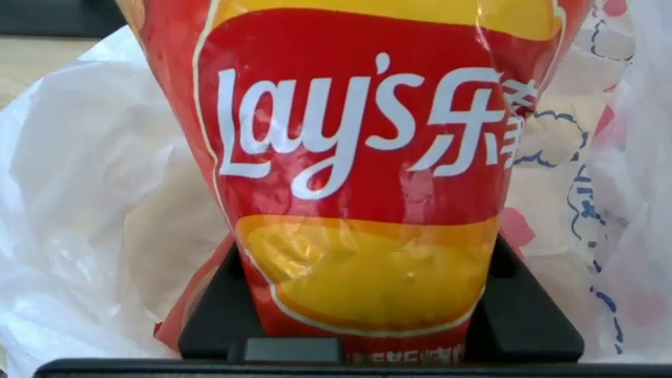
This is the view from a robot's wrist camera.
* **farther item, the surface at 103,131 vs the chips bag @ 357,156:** The surface at 103,131.
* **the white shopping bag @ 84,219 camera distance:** 12.7 centimeters.
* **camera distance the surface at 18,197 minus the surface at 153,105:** -5.0 centimeters.
